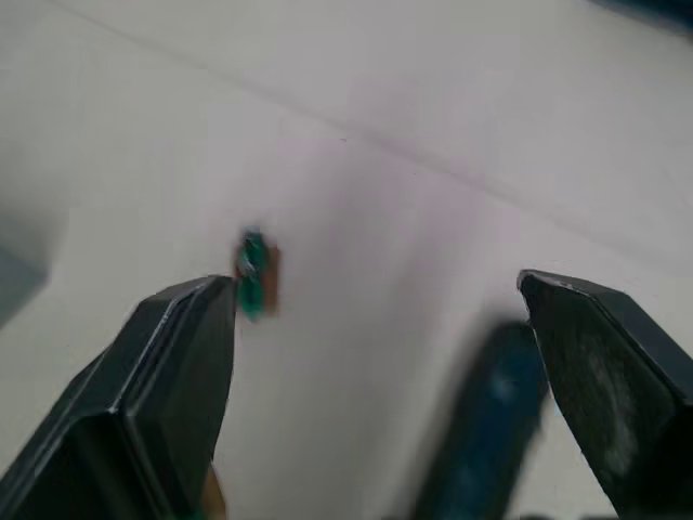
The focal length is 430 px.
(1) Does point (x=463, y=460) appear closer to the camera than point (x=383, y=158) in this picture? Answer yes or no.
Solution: yes
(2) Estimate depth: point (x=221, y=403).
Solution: around 83 millimeters
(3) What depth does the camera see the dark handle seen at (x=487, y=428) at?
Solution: around 182 millimeters
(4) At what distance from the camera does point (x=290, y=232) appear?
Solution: around 241 millimeters
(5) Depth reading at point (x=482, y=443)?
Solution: around 181 millimeters
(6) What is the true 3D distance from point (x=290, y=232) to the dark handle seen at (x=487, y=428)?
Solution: around 141 millimeters
